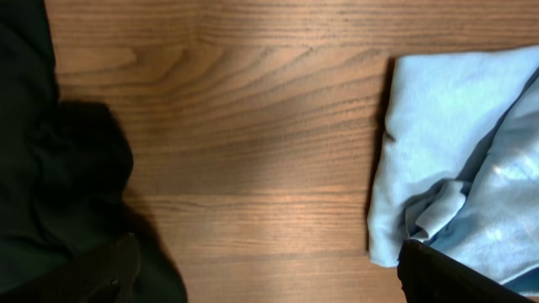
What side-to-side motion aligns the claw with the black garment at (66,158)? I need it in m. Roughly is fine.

Left by 0.15m

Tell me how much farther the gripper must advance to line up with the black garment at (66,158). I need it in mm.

102mm

